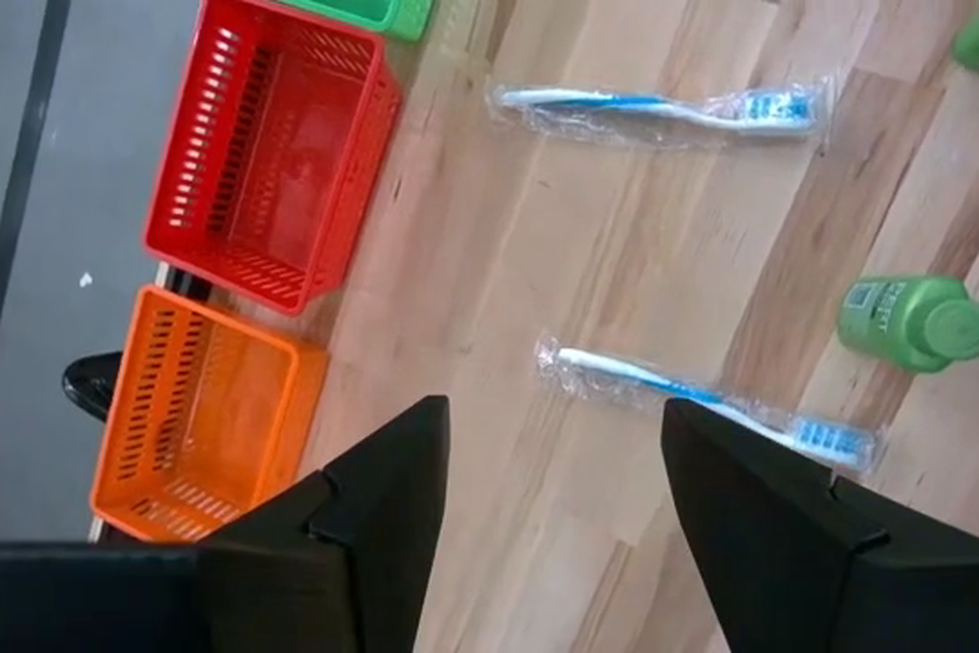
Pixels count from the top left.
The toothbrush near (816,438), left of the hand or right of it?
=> right
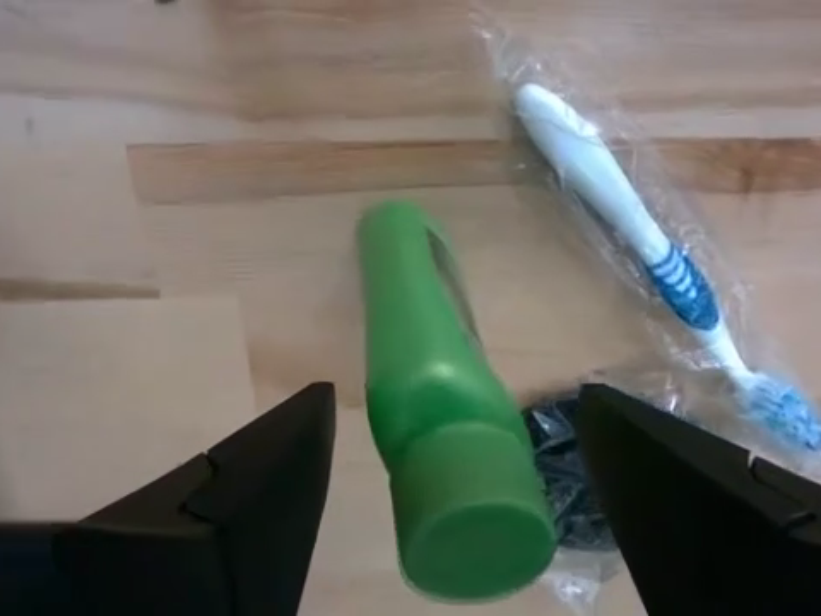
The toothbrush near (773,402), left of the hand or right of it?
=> right
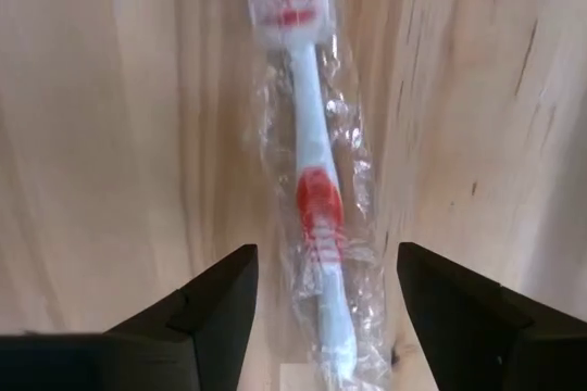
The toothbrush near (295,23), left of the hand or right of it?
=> left
